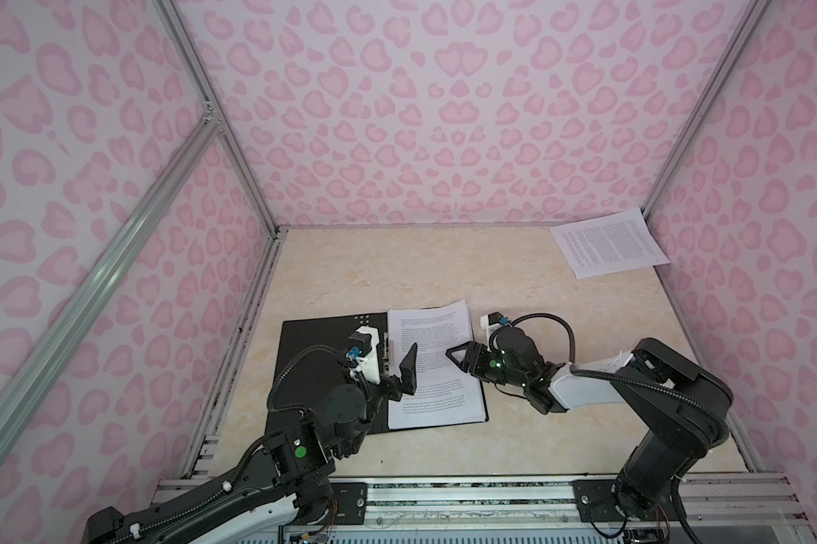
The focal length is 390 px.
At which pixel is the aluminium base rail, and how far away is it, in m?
(706, 499), 0.762 m
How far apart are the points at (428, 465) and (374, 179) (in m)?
0.762
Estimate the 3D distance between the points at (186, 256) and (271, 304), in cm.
25.0
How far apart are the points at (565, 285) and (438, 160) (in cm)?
50.2
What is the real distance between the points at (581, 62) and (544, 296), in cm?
58.7
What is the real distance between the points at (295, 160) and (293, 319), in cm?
44.0
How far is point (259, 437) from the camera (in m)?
0.574
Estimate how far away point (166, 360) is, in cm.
81.0
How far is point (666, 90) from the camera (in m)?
0.939
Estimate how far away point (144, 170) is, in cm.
75.6
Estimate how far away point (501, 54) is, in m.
0.884
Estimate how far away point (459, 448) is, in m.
0.817
